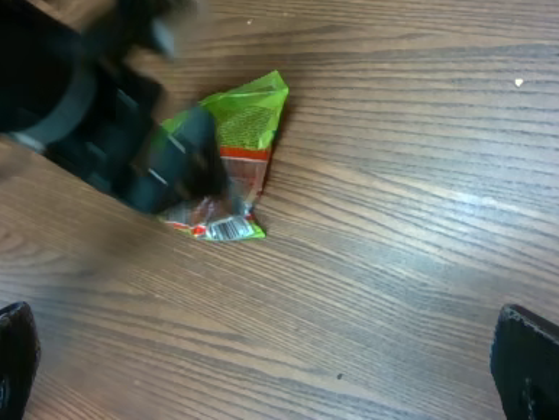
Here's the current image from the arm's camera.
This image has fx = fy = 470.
side shift to align with the bright green snack packet at (213, 217): Left by 44mm
the bright green snack packet at (213, 217) along-axis offset from fingertips: 274mm
